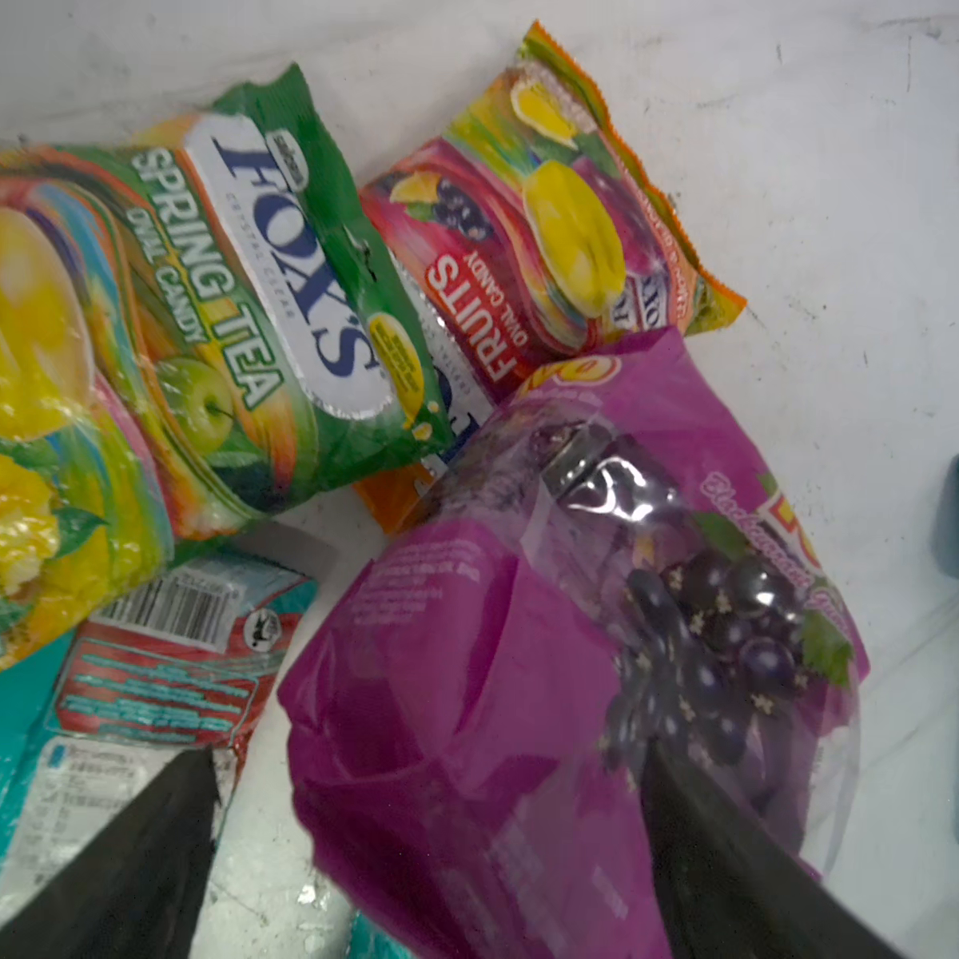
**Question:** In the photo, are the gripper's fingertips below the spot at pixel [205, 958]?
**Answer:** no

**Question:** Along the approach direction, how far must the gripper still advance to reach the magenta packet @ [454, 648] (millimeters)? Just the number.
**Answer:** 15

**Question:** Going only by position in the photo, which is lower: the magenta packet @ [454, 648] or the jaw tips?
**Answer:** the jaw tips

